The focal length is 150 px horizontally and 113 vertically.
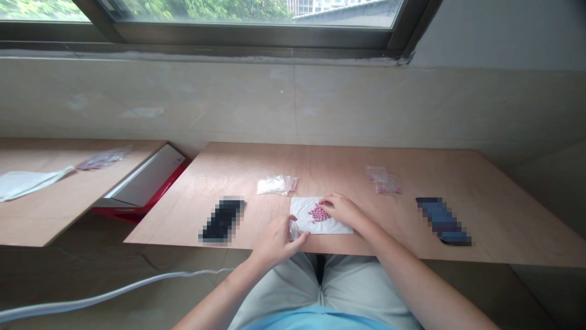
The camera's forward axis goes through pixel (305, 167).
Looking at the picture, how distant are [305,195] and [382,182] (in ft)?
0.90

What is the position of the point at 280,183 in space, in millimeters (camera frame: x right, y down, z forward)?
(-86, 75, 512)

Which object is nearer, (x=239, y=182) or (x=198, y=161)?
(x=239, y=182)

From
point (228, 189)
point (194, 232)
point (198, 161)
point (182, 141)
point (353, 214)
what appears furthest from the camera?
point (182, 141)

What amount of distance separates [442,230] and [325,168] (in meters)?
0.40

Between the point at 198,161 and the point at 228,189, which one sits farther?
the point at 198,161

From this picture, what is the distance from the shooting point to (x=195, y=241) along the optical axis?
38.6 cm

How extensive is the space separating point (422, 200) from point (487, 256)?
20.1 centimetres

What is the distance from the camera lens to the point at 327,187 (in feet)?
1.69

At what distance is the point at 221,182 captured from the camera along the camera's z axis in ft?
1.73

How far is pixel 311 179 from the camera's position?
1.763 feet

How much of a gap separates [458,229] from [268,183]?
1.853 ft

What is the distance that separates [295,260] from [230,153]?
550 mm

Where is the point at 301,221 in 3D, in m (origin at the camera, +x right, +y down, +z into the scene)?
(-0.011, 0.208, 0.427)

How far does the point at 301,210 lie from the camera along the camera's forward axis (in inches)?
17.73

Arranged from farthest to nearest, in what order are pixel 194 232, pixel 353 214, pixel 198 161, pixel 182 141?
pixel 182 141
pixel 198 161
pixel 194 232
pixel 353 214

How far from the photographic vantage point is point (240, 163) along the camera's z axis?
58.8cm

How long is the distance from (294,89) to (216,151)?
1.483ft

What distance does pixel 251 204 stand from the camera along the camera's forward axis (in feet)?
1.54

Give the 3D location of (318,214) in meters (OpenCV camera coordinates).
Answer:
(0.038, 0.186, 0.441)

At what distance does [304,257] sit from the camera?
436 mm

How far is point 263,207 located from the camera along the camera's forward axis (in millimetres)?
461

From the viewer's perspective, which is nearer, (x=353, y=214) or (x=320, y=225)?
(x=353, y=214)
